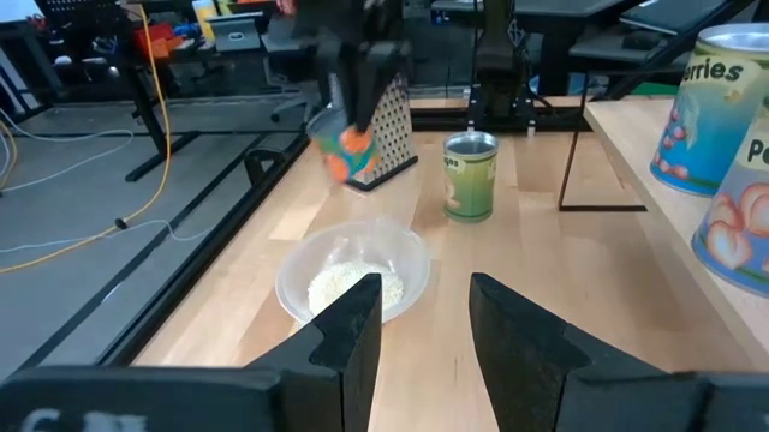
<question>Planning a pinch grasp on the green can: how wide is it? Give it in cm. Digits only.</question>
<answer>6</answer>
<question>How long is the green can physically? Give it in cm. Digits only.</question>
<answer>11</answer>
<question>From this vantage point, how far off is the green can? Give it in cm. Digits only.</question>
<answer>49</answer>
